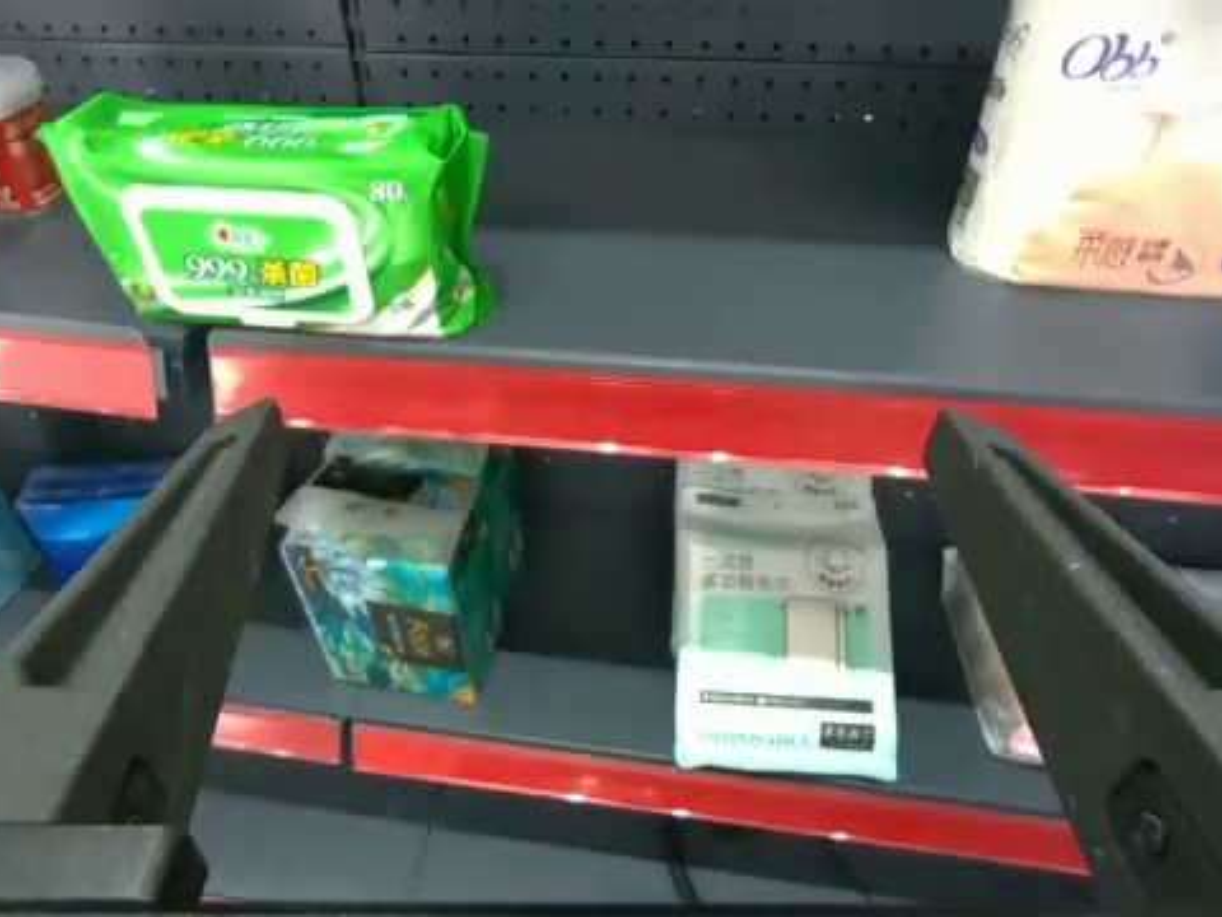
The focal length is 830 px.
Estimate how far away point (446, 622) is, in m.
0.671
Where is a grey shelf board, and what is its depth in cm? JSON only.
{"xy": [698, 255], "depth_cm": 49.5}
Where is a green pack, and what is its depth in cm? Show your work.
Location: (276, 217)
Edge pixels: (262, 325), (270, 108)
Size in pixels = sqrt((270 - 262)^2 + (325 - 108)^2) = 217 px
Actual size: about 10.8 cm
Depth = focal length * actual size / size in pixels = 830 * 10.8 / 217 = 41.3 cm
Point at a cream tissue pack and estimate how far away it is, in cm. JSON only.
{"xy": [1174, 105], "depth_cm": 37.6}
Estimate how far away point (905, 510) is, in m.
0.834
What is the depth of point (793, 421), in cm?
40.4
